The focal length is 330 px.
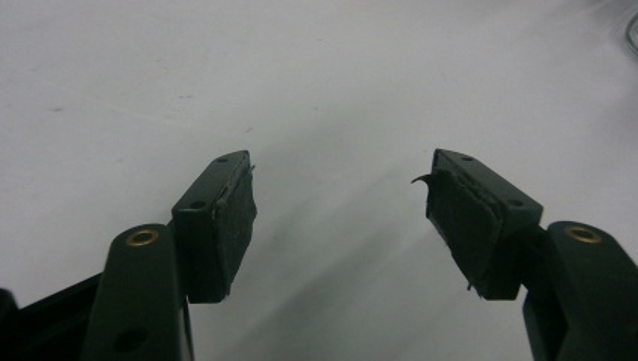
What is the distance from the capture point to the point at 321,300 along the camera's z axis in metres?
0.110

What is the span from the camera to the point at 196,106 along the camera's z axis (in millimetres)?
141

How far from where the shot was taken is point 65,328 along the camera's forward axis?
6.2 centimetres

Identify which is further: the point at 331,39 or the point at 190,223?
the point at 331,39

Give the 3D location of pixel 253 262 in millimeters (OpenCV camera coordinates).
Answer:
(-23, 29, 116)

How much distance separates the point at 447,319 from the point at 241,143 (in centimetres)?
10.1

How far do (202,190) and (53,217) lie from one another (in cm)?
7.9

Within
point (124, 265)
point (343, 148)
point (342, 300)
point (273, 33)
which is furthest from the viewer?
point (273, 33)

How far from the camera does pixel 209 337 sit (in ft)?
0.342

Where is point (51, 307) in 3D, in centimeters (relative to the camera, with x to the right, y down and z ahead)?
(-5.2, 2.5, 6.3)

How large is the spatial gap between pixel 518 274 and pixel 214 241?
69mm

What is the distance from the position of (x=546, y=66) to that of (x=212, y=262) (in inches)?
7.13

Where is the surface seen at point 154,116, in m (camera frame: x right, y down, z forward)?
(-0.070, -0.027, 0.138)

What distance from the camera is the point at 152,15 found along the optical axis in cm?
16.2

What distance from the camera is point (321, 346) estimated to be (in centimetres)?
10.5

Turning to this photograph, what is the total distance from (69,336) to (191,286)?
0.023 metres

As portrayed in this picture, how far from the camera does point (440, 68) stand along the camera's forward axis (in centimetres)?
15.9

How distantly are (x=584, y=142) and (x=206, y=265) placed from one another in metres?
0.165

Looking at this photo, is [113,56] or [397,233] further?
[113,56]

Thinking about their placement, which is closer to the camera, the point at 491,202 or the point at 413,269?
the point at 491,202

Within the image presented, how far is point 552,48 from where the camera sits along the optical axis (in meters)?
0.168

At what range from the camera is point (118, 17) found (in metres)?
0.160

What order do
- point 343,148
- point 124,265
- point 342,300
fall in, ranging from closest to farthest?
point 124,265 → point 342,300 → point 343,148
